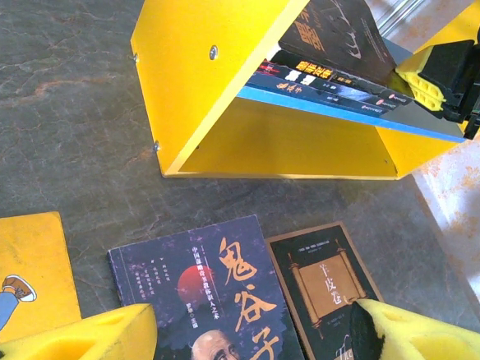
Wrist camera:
- The yellow book at (29, 262) doesn't move. Which way, right or left, does the dark book at (212, 320) need to travel in the image to reach it?
- left
- In the camera frame, which vertical direction should the end effector take to avoid the dark book at (212, 320): down or up?
- up
- The yellow book at (29, 262) is the goal: which vertical direction on screen gets the dark book at (212, 320) there?
- up
